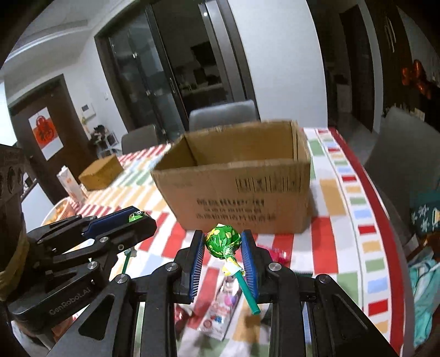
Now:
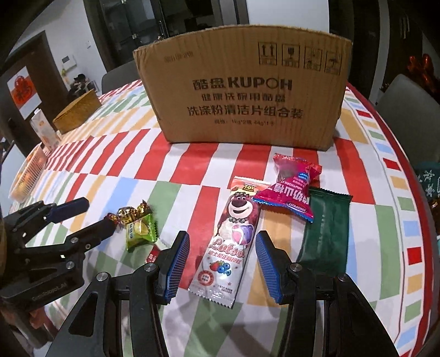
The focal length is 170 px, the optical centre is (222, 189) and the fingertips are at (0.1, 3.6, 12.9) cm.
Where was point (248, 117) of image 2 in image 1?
[238, 221]
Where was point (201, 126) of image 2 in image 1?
[206, 224]
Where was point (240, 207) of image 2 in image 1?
[230, 284]
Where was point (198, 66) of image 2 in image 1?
[198, 192]
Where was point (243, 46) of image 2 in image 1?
[226, 181]
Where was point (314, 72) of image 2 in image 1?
[279, 192]
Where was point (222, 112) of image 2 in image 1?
[219, 218]
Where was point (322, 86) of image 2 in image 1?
[287, 200]
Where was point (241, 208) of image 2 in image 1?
[231, 285]
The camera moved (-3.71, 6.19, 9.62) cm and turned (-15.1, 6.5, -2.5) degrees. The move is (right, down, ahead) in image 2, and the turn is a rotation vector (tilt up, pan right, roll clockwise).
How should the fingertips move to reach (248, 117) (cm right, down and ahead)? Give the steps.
Same point in image 1: (238, 221)
Lens distortion: too large to triangulate
Estimated depth ~ 18.1 cm
Right of the camera ~ 3.0 cm
Down from the camera ~ -8.3 cm
Offset = (right, down, depth) - fingertips = (3.0, -8.3, 18.1) - (0.1, 3.6, 12.9) = (2.9, -11.9, 5.2) cm
If I closed now, would that point be between the fingertips? no
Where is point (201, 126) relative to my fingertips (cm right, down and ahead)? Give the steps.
Same point in image 1: (206, 224)
Lens distortion: too large to triangulate
Estimated depth ~ 20.6 cm
Right of the camera ~ -2.7 cm
Down from the camera ~ -8.0 cm
Offset = (right, down, depth) - fingertips = (-2.7, -8.0, 20.6) - (0.1, 3.6, 12.9) = (-2.8, -11.6, 7.7) cm
If I closed now, would that point be between the fingertips? no
